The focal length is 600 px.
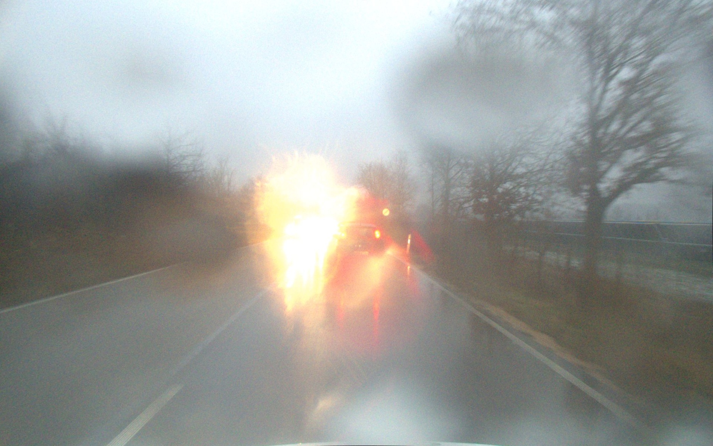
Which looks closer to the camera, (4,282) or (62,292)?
(62,292)

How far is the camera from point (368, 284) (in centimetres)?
1915

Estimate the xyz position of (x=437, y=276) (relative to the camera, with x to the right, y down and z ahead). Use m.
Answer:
(2.28, 1.65, 18.19)

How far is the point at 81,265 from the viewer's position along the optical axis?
19125 mm

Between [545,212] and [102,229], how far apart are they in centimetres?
1736

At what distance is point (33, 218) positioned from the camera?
64.0 feet

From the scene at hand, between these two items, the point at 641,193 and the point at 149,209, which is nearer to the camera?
the point at 641,193

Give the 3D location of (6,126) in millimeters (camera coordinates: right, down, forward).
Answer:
(-10929, -2711, 18427)

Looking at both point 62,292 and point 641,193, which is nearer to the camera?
point 62,292

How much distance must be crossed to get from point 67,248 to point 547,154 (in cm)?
1929

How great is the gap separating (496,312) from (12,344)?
7.51 meters

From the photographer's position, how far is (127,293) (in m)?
12.2

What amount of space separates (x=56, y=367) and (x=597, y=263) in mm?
11860

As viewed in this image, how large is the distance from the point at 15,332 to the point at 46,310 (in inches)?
79.3

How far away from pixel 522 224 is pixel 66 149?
19599 millimetres

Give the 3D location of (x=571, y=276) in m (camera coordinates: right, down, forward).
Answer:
(5.32, 1.38, 15.27)

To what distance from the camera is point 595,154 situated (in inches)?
580

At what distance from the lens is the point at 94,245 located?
21.7m

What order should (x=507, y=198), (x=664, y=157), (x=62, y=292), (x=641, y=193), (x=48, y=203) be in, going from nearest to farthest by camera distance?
(x=62, y=292)
(x=664, y=157)
(x=641, y=193)
(x=48, y=203)
(x=507, y=198)

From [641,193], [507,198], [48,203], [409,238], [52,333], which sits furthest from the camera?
[409,238]

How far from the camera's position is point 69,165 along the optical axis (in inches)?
953

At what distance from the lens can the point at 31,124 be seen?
19985mm

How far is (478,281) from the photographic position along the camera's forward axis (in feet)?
48.6
